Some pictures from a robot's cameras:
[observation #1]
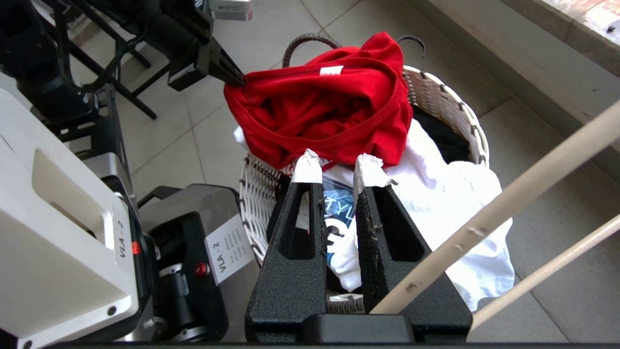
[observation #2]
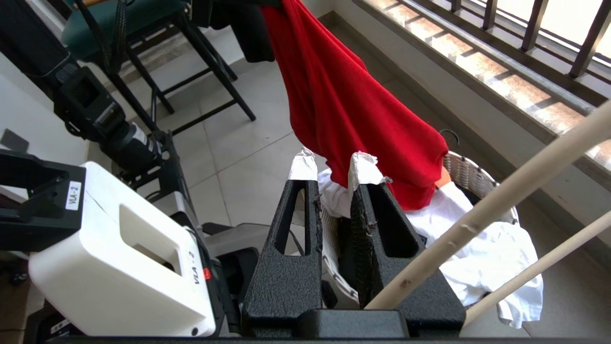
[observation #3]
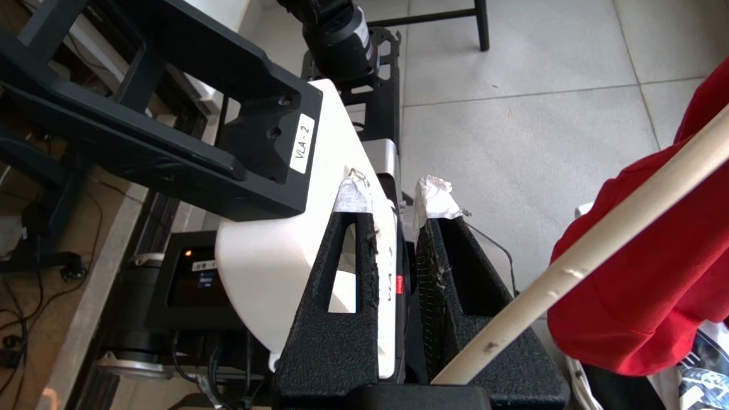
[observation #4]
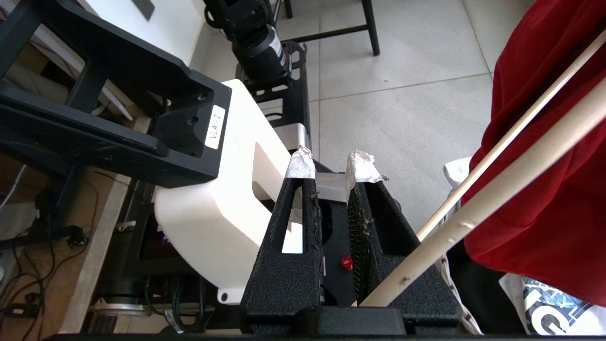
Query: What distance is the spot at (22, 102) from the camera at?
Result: 163 mm.
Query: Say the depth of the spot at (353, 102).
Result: 1184 mm.
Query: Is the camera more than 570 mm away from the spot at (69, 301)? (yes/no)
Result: Yes.
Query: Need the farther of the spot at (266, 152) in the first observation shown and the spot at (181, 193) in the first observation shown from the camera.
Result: The spot at (181, 193) in the first observation shown.
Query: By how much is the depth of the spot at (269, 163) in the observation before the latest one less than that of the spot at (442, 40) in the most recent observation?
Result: 974 mm.
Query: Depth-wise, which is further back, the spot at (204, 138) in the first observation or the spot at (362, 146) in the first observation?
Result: The spot at (204, 138) in the first observation.
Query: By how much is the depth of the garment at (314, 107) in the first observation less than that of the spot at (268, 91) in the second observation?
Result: 1137 mm.
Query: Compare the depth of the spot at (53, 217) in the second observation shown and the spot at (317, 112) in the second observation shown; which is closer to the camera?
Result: The spot at (53, 217) in the second observation shown.
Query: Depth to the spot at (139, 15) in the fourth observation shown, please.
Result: 1188 mm.
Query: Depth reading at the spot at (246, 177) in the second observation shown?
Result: 1272 mm.
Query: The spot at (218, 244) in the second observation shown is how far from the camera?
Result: 822 mm.
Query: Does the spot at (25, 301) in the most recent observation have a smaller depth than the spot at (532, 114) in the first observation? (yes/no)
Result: No.
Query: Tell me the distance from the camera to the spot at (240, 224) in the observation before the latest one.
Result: 238 mm.
